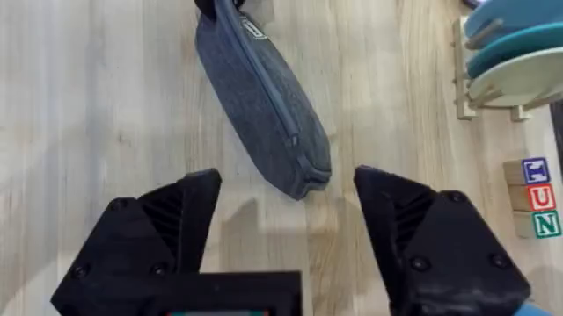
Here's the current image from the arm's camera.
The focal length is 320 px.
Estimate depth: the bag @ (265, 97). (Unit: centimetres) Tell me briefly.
Somewhere near 30.2 centimeters.
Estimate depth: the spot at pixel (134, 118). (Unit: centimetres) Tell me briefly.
Somewhere near 38.2 centimeters.
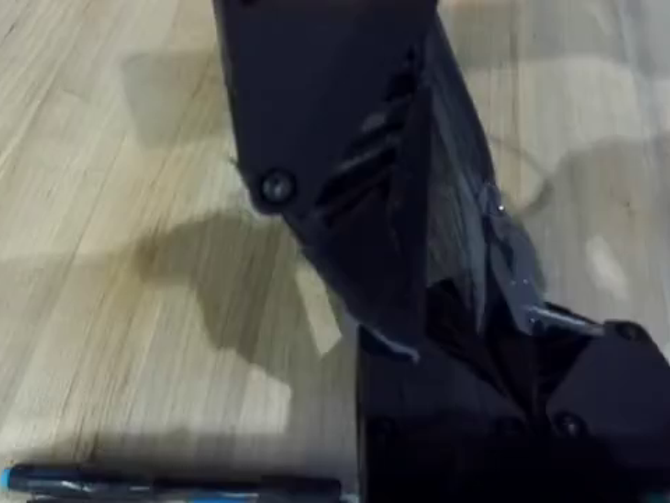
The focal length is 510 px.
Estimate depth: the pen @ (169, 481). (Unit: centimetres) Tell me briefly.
Somewhere near 20.2 centimeters.
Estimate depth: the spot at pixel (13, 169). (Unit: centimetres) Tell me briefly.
Somewhere near 25.3 centimeters.
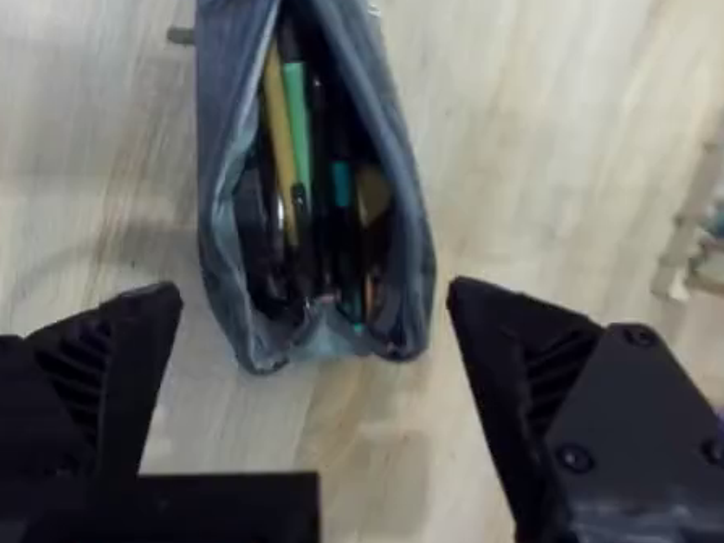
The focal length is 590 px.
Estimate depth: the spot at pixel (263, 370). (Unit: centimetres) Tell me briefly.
Somewhere near 27.4 centimeters.
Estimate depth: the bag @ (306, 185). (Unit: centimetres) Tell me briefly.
Somewhere near 29.0 centimeters.
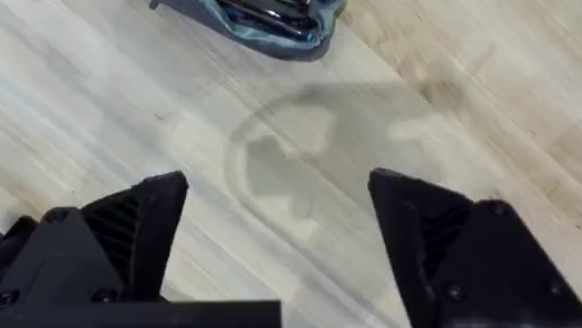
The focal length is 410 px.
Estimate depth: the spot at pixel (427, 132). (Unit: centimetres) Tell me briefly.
Somewhere near 45.3 centimeters.
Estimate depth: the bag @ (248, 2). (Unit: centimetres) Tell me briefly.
Somewhere near 39.1 centimeters.
